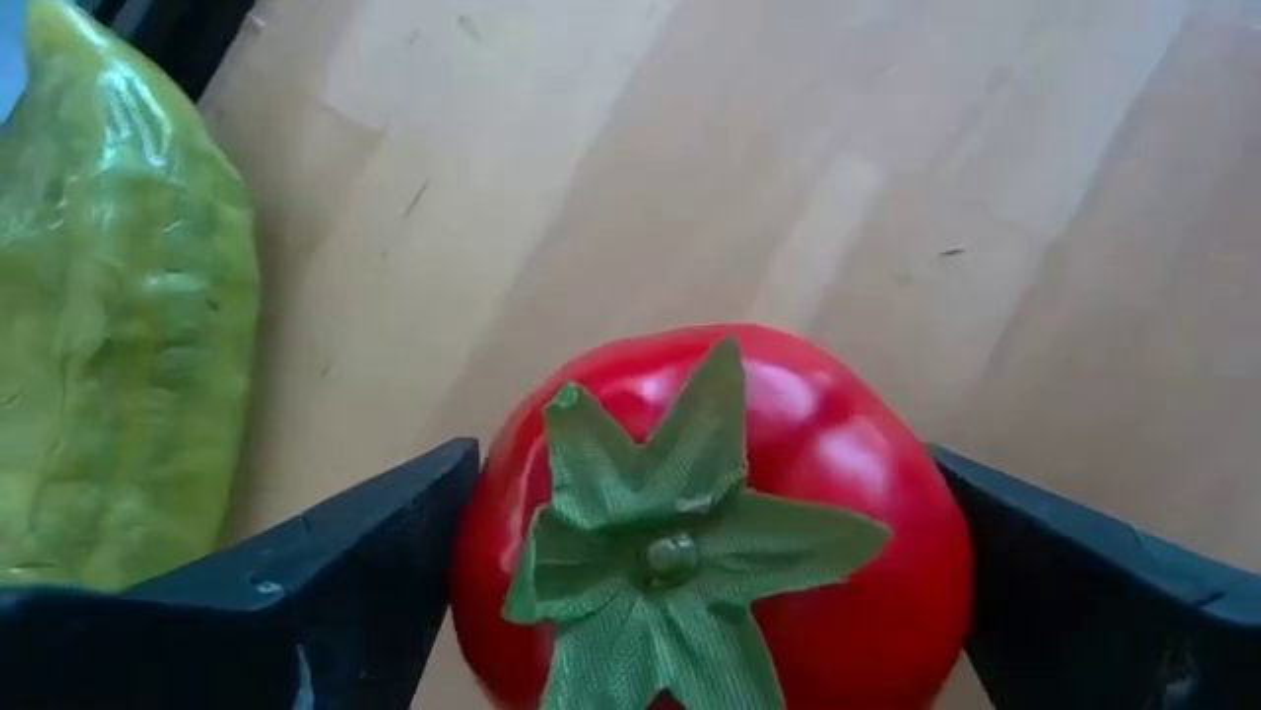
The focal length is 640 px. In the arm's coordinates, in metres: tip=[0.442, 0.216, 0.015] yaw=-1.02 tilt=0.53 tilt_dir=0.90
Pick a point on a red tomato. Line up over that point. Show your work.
Red tomato: pixel (712, 523)
Where the gripper would land: (694, 472)
Offset right in the image ≈ 0.006 m
Offset up in the image ≈ -0.005 m
Image right, in the arm's axes = (cos(yaw), sin(yaw)) = (cos(-1.02), sin(-1.02)) = (0.523, -0.852)
Image up, in the arm's axes = (-sin(yaw), cos(yaw)) = (0.852, 0.523)
Move = offset right × image right + offset up × image up = 0.006 × (0.523, -0.852) + (-0.005) × (0.852, 0.523) = (-0.001, -0.008) m
New position = tip + move = (0.442, 0.216) + (-0.001, -0.008) = (0.441, 0.208) m
Length of the move = √((-0.001)² + (-0.008)²) = 0.008 m
Lined up before the move (within 0.02 m)? 0.008 < 0.02, so yes
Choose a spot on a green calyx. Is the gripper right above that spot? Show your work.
Green calyx: pixel (670, 543)
Where the gripper would land: (694, 472)
Offset right in the image ≈ 0.002 m
Offset up in the image ≈ -0.007 m
Image right, in the arm's axes = (cos(yaw), sin(yaw)) = (cos(-1.02), sin(-1.02)) = (0.523, -0.852)
Image up, in the arm's axes = (-sin(yaw), cos(yaw)) = (0.852, 0.523)
Move = offset right × image right + offset up × image up = 0.002 × (0.523, -0.852) + (-0.007) × (0.852, 0.523) = (-0.005, -0.005) m
New position = tip + move = (0.442, 0.216) + (-0.005, -0.005) = (0.437, 0.211) m
Length of the move = √((-0.005)² + (-0.005)²) = 0.007 m
Lined up (within 0.02 m)? 0.007 < 0.02, so yes
